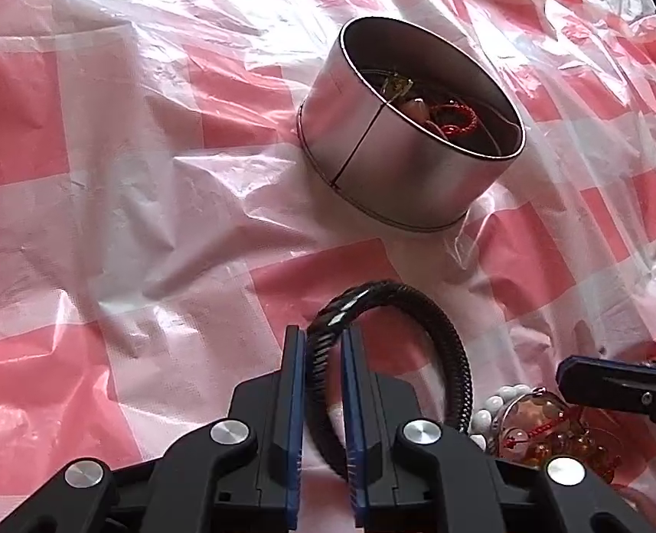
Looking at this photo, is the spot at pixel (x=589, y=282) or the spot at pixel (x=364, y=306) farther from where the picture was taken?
spot at pixel (x=589, y=282)

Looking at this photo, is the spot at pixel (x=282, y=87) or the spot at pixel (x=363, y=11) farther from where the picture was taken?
spot at pixel (x=363, y=11)

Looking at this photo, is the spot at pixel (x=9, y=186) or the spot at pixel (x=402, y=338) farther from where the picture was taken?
spot at pixel (x=402, y=338)

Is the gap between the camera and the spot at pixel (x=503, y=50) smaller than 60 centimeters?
Yep.

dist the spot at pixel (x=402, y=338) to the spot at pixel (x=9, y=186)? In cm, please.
15.4

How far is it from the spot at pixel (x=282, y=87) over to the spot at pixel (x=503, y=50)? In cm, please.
20.8

